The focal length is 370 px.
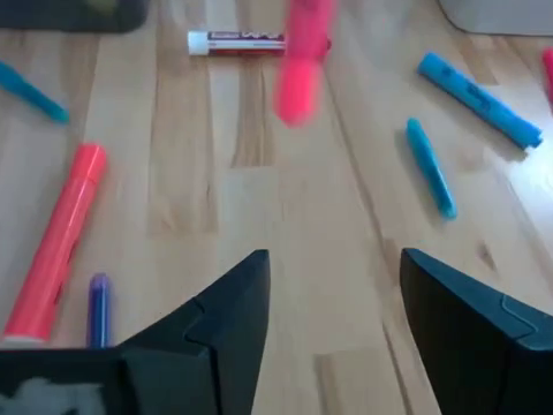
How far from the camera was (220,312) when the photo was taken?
2.70 inches

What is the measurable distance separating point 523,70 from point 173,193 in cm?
34.9

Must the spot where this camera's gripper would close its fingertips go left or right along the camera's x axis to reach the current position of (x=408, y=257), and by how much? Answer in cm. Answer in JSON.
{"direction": "right", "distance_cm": 1.7}

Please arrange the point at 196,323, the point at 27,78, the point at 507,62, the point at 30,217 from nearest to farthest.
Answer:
1. the point at 196,323
2. the point at 30,217
3. the point at 27,78
4. the point at 507,62

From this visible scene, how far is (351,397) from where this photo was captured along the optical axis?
194mm

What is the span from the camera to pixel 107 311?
20.6 cm

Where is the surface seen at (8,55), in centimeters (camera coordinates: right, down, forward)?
(-20.6, -11.7, 30.4)

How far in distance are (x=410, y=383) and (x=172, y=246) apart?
0.16 meters

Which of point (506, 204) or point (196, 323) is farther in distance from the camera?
point (506, 204)

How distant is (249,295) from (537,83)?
393mm

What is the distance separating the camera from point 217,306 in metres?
0.07

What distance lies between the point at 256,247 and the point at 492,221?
168mm

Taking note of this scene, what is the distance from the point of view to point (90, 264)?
0.729 feet

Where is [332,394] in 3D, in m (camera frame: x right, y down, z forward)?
(0.029, 0.098, 0.194)

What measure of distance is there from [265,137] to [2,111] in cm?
18.4

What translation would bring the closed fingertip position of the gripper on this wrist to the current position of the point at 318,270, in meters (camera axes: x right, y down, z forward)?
(0.007, 0.021, 0.121)

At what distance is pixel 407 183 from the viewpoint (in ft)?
0.88

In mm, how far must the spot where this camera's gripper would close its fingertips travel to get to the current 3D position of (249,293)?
39

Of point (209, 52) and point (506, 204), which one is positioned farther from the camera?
point (209, 52)

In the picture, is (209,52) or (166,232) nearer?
(166,232)

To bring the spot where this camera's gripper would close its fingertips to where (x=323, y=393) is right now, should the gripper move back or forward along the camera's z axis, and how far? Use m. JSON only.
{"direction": "forward", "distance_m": 0.086}

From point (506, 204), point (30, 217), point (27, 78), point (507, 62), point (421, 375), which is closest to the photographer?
point (421, 375)

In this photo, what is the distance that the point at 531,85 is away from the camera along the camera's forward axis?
338 mm

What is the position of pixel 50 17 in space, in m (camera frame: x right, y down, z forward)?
(-0.177, -0.149, 0.306)

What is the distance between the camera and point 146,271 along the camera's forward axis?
0.729 feet

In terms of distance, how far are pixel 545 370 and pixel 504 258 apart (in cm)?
22.3

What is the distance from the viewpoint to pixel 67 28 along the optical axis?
1.038 ft
